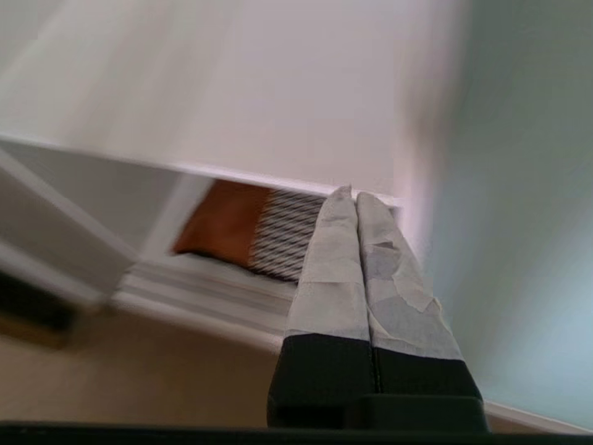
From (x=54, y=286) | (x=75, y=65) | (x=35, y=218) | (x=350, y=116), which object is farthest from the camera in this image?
(x=54, y=286)

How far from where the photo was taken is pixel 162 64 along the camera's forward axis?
546mm

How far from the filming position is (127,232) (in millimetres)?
923

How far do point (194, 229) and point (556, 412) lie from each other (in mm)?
739

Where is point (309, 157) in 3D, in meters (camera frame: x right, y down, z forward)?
(0.014, -0.067, 0.411)

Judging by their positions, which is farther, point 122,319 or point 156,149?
point 122,319

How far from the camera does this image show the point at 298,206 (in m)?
0.801

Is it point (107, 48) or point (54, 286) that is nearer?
point (107, 48)

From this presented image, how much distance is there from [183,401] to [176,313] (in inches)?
7.51

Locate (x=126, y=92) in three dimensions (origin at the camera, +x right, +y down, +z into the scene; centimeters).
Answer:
(-22.3, -17.1, 53.1)

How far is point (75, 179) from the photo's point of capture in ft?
2.512

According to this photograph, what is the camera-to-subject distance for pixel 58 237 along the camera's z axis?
78.4 cm

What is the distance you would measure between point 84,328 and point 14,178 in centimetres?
46.6

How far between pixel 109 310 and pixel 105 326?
0.146ft

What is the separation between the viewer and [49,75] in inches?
22.93

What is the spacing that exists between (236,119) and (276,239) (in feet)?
1.176

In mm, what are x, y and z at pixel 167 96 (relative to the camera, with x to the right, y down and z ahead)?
(-163, -160, 511)

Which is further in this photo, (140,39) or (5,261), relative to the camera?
(5,261)

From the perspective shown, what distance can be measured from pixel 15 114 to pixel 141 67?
18.1 cm

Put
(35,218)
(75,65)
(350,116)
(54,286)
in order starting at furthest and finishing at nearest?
(54,286)
(35,218)
(75,65)
(350,116)

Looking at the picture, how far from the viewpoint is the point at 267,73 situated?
49.4 centimetres

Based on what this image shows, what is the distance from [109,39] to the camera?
600 mm

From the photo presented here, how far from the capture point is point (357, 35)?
49.8 cm
